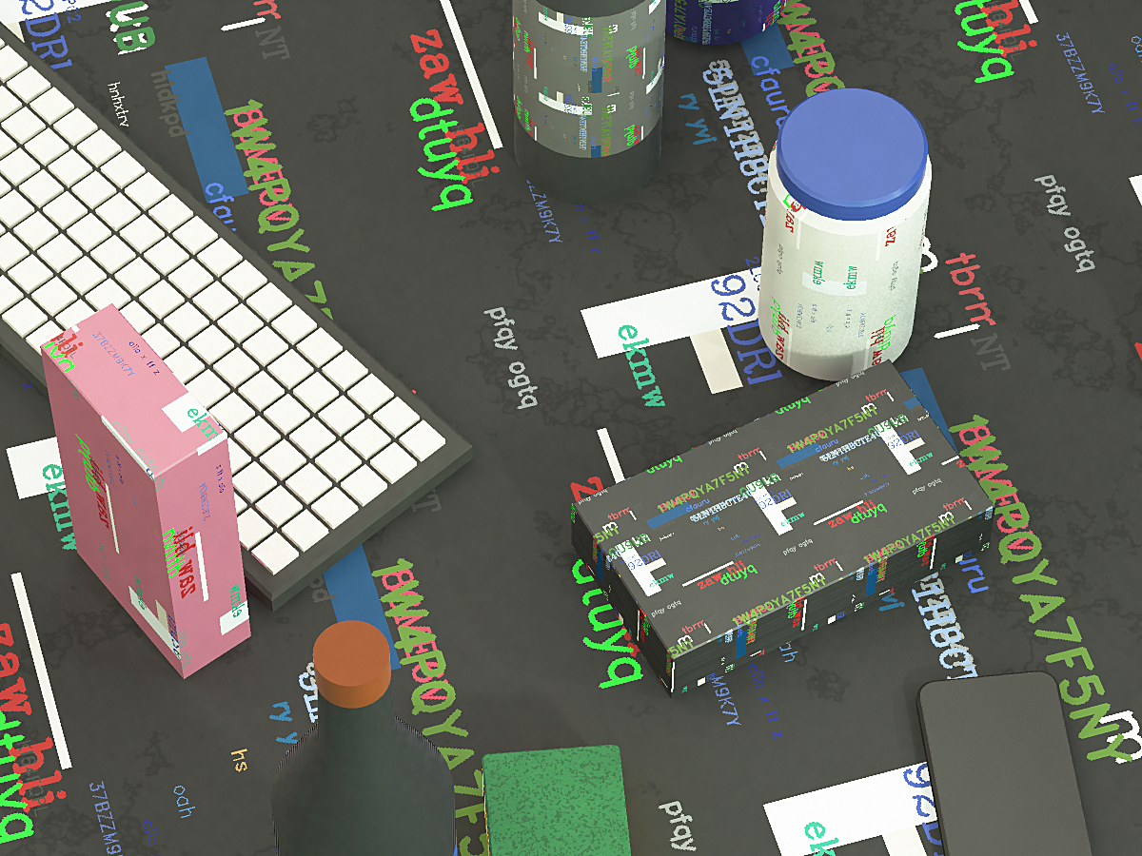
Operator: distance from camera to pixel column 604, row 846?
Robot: around 1.86 meters
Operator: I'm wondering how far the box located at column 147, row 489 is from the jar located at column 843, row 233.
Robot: around 0.36 meters
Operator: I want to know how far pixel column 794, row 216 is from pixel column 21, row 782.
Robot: around 0.45 meters
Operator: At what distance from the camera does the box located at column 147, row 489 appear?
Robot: around 1.81 meters
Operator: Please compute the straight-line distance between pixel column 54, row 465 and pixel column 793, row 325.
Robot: around 0.37 meters
